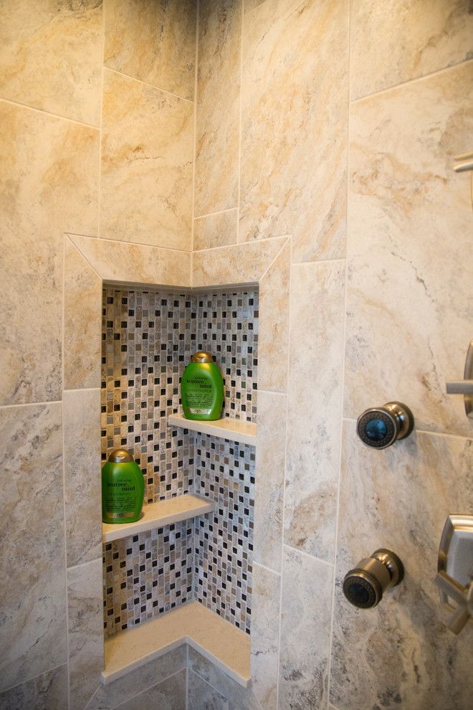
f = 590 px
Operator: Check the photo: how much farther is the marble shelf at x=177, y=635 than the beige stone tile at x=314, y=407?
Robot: 0.31 meters.
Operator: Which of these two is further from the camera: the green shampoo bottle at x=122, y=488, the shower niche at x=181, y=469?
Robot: The shower niche.
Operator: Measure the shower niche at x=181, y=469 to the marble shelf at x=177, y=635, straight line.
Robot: 0.41 meters.
